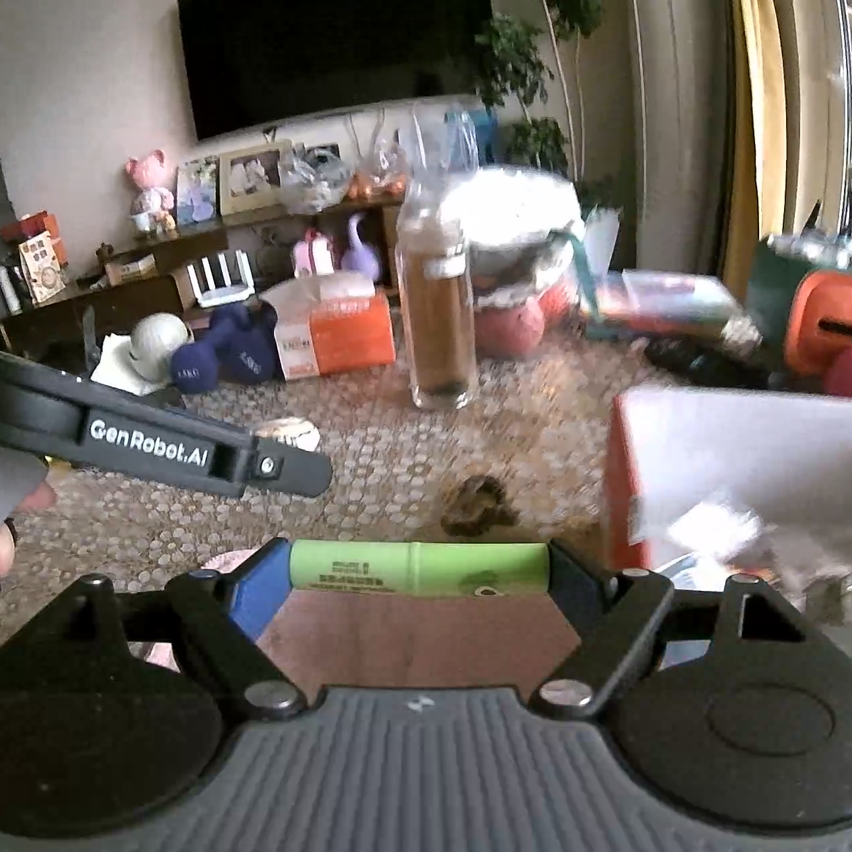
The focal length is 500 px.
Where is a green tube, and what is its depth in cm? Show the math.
Position in the image: (418, 568)
Opposite edges: (418, 596), (419, 542)
Size in the image = √((419 − 418)² + (596 − 542)²) = 54 px
Actual size ≈ 1.6 cm
Depth = focal length × actual size ÷ size in the image = 500 × 1.6 ÷ 54 = 14.8 cm
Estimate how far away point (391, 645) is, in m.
0.286
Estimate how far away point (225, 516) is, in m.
0.408
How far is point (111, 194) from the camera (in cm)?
191.5
